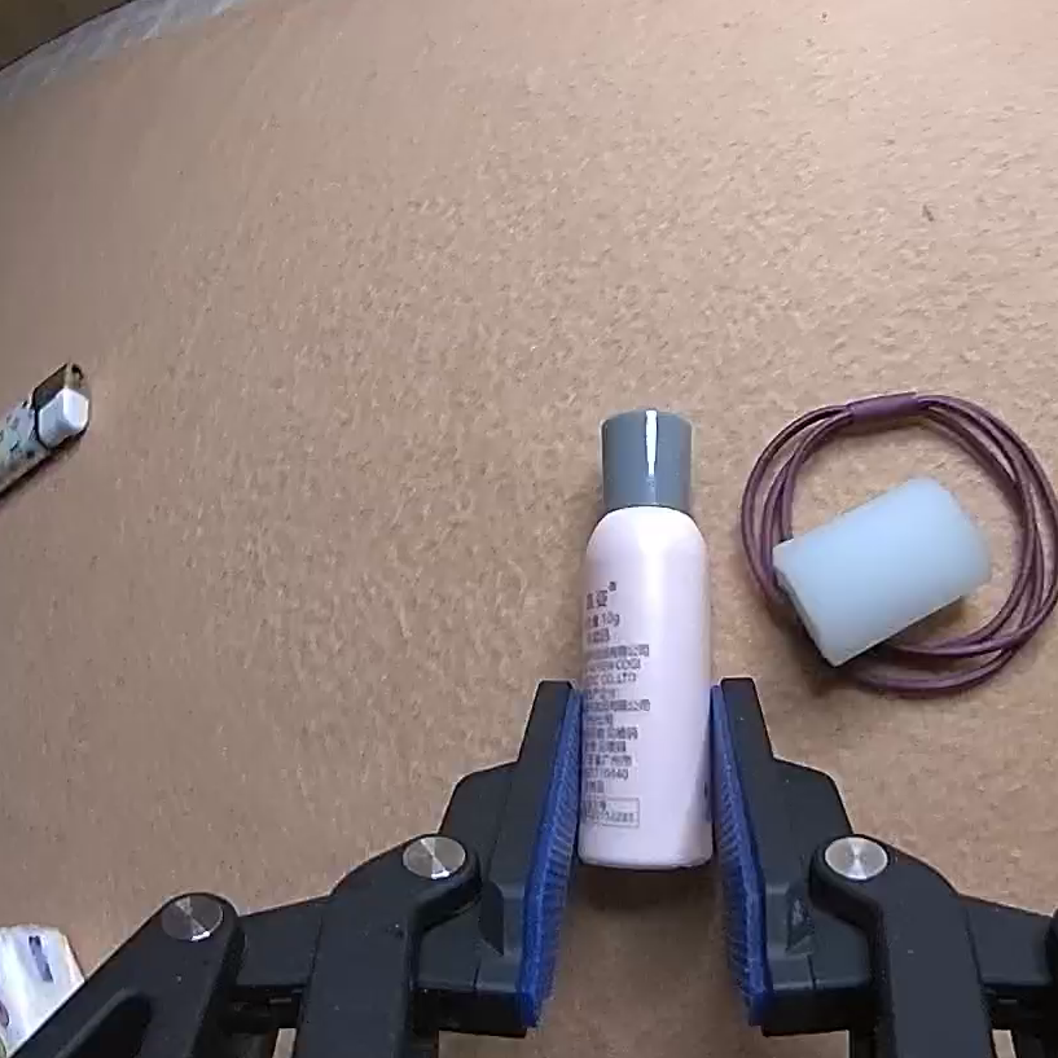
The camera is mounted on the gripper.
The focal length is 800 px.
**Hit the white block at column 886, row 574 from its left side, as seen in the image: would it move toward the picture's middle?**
No.

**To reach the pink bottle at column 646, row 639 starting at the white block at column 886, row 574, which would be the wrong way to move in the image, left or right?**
Right.

